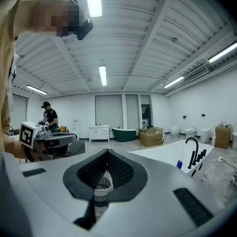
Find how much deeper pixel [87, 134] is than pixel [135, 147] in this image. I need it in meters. 1.05
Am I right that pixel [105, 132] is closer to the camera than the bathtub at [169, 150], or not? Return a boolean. false
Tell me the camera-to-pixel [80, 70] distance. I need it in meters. 1.93
